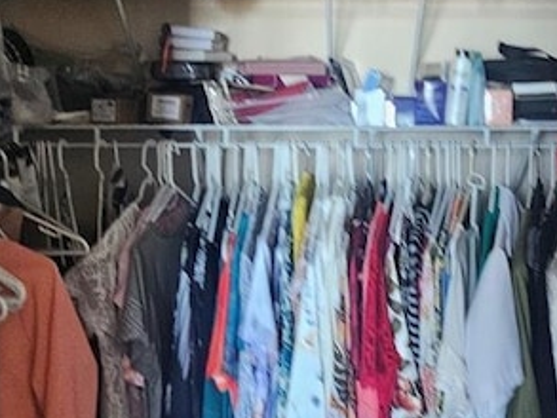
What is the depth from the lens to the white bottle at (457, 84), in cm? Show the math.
Opposite edges: (460, 50), (455, 128)
Real size across the line of sight ≈ 19.0 cm
Size in pixels = √((460 - 455)² + (128 - 50)²) = 78 px
Focal length ≈ 840 px
Distance from the camera = focal length × real size / size in pixels = 840 × 19.0 / 78 = 204.6 cm
